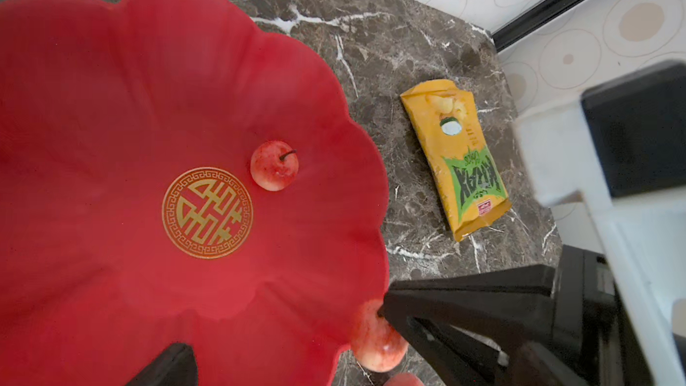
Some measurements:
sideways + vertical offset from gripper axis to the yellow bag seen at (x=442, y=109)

Aligning the claw with the yellow bag seen at (x=442, y=109) in the gripper frame takes 4.5 inches to the right and 1.4 inches down.

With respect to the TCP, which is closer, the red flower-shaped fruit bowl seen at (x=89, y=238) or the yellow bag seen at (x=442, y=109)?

Go with the red flower-shaped fruit bowl.

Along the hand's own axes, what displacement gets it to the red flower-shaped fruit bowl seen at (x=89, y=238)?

It's 5.7 inches to the left, 0.9 inches down and 3.3 inches forward.

